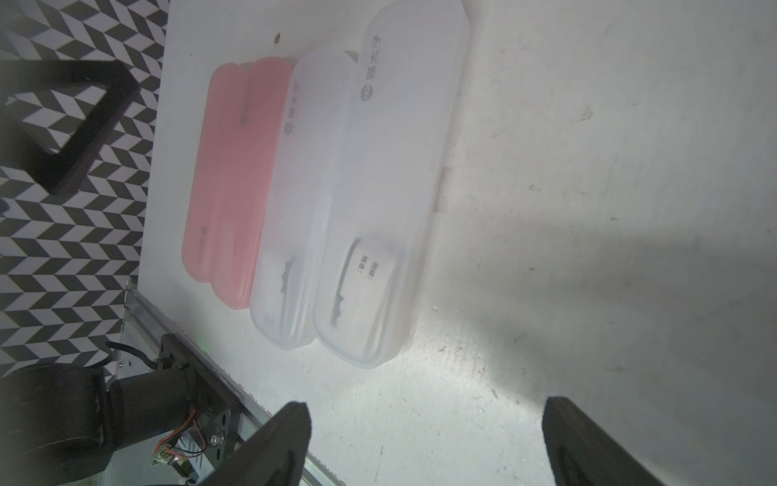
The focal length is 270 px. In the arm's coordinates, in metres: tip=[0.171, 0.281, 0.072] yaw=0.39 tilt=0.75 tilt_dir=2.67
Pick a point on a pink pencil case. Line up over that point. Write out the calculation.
Pink pencil case: at (247, 93)
Where the gripper would land: (468, 358)
Gap right in the picture ≈ -0.211 m
Gap up in the picture ≈ 0.203 m
Picture right, in the arm's axes = (cos(yaw), sin(yaw)) = (cos(0.39), sin(0.39)) = (0.925, 0.380)
Picture up, in the arm's axes = (-sin(yaw), cos(yaw)) = (-0.380, 0.925)
Move = gap right × picture right + gap up × picture up = -0.211 × (0.925, 0.380) + 0.203 × (-0.380, 0.925) = (-0.272, 0.108) m
Goal = tip + move = (0.171, 0.281) + (-0.272, 0.108) = (-0.101, 0.389) m
Length of the move = √((-0.272)² + 0.108²) = 0.293 m
Already lined up (within 0.02 m)? 0.293 ≥ 0.02, so no
